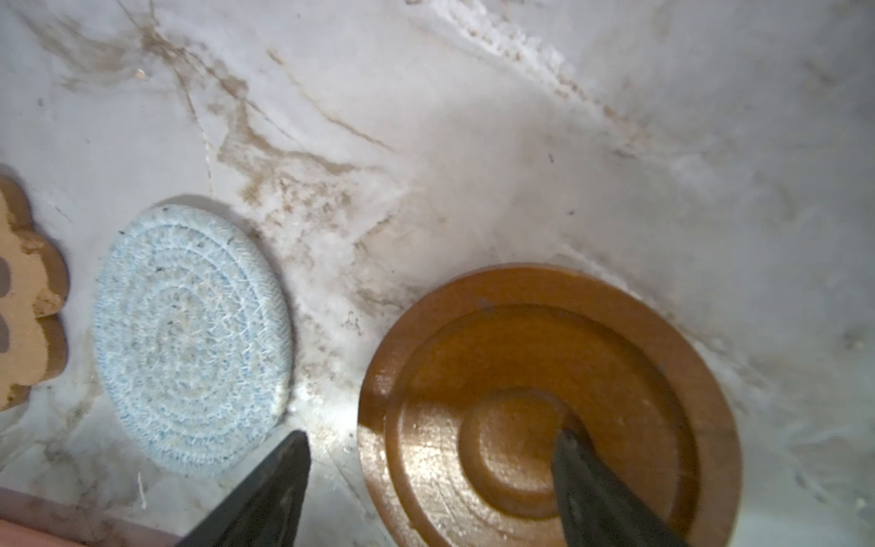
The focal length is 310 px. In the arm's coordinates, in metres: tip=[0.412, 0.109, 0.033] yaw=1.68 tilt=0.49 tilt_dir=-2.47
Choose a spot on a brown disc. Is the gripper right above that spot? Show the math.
Brown disc: pixel (527, 352)
Spot straight below the gripper: (433, 433)
Offset right in the image ≈ 0.028 m
Offset up in the image ≈ 0.028 m
Image right, in the arm's axes = (cos(yaw), sin(yaw)) = (cos(1.68), sin(1.68)) = (-0.109, 0.994)
Image up, in the arm's axes = (-sin(yaw), cos(yaw)) = (-0.994, -0.109)
Move = offset right * image right + offset up * image up = 0.028 * (-0.109, 0.994) + 0.028 * (-0.994, -0.109) = (-0.031, 0.025) m
Goal = tip + move = (0.412, 0.109) + (-0.031, 0.025) = (0.381, 0.134) m
Distance to move = sqrt((-0.031)^2 + 0.025^2) = 0.040 m
Lined up (within 0.02 m)? 0.040 >= 0.02, so no
